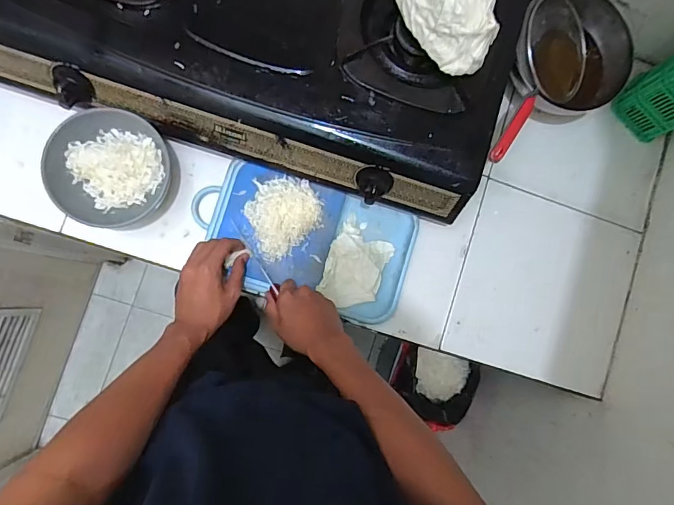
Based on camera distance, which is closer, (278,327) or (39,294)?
(278,327)

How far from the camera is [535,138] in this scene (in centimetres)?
78.0

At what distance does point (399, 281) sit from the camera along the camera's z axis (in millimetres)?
703

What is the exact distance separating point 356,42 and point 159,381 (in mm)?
484

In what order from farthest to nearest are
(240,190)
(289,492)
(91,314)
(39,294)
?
(91,314) > (39,294) > (240,190) > (289,492)

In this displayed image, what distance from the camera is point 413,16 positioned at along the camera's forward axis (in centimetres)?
57.5

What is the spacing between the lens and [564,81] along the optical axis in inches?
27.87

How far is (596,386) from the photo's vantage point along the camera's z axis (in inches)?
29.21

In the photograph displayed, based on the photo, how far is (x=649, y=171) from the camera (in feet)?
2.474

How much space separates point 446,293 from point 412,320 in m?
0.072

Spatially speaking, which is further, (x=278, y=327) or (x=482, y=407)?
(x=482, y=407)

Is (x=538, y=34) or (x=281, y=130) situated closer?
(x=281, y=130)

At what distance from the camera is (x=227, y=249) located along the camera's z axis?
24.50 inches

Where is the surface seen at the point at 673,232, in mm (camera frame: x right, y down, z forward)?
(537, -32, 688)

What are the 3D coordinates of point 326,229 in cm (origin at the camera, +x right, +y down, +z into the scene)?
(-1.4, -3.3, 68.2)

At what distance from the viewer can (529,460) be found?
34.91 inches

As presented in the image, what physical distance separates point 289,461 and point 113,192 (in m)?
0.496

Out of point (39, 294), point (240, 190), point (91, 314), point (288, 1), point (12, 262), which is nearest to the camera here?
point (288, 1)

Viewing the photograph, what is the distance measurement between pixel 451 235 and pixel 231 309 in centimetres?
36.7

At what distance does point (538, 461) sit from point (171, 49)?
95.6 centimetres

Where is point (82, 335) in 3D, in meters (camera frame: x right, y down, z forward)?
(-0.780, 0.258, 1.399)

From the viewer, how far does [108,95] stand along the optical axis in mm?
627

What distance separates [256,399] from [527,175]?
60.7 cm
